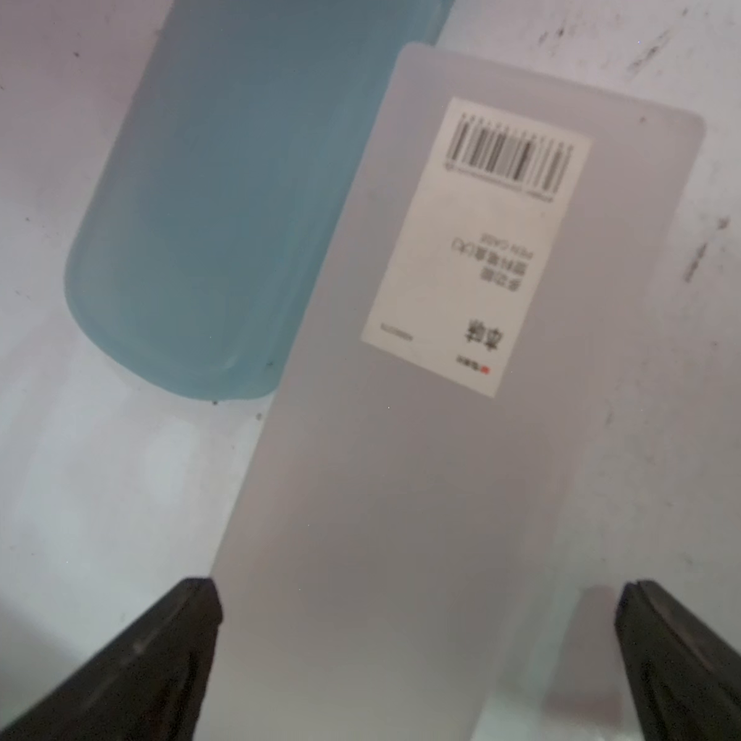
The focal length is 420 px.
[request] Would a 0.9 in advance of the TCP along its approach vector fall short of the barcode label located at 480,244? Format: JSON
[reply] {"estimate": true}
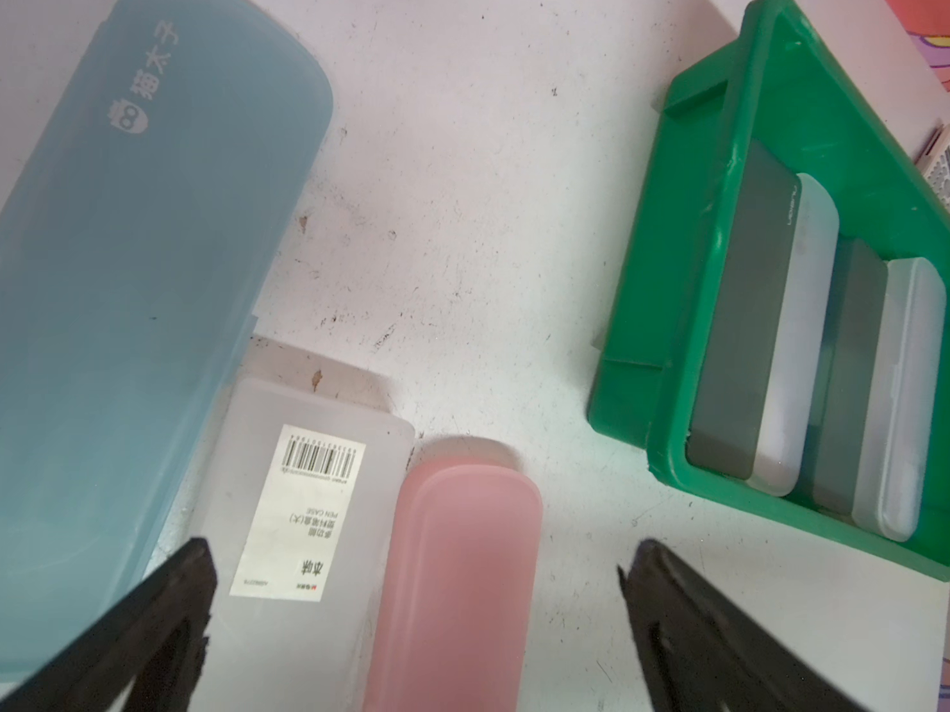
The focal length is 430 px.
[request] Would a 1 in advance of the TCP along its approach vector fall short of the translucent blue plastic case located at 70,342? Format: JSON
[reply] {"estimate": true}
